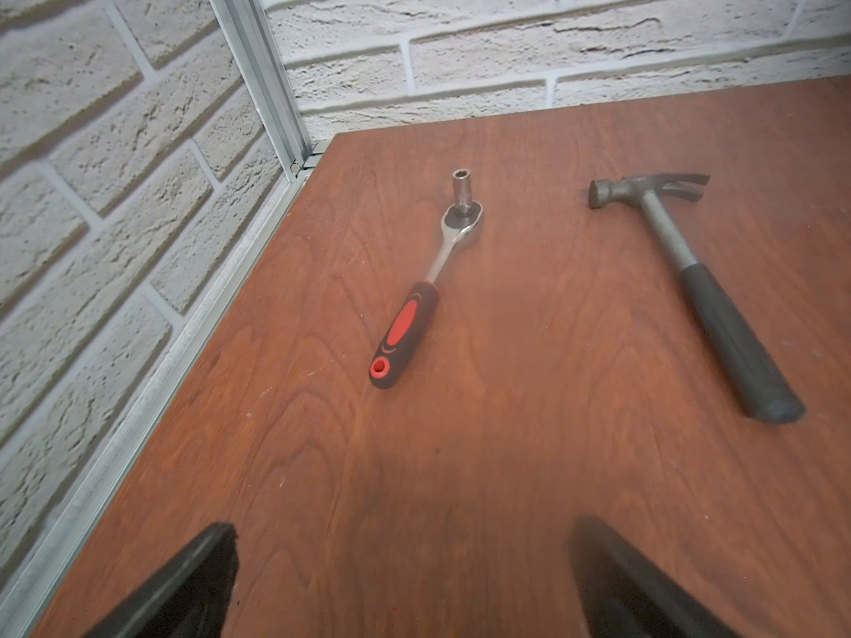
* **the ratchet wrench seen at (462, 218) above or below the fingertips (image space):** above
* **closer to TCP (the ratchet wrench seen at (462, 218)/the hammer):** hammer
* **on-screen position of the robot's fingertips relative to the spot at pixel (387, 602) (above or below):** above
